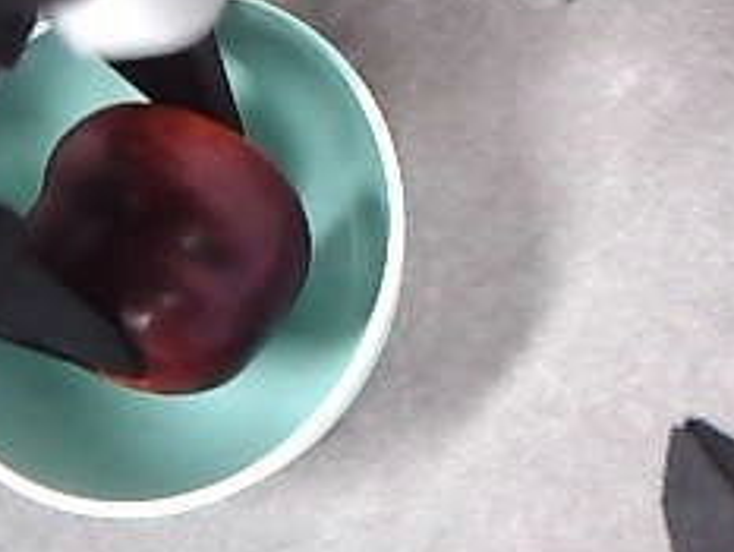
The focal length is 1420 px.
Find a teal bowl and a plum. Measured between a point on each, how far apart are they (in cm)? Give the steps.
Teal bowl: pixel (77, 443), depth ≈ 31.5 cm
Plum: pixel (168, 222), depth ≈ 28.0 cm
Offset across the image ≈ 5.6 cm
Depth offset = 31.5 - 28.0 = 3.5 cm
Distance = √(offset across the image² + depth offset²) = √(5.6² + 3.5²) = 6.6 cm
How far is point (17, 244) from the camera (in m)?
0.25
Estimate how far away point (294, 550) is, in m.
0.34
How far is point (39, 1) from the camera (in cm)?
16.9
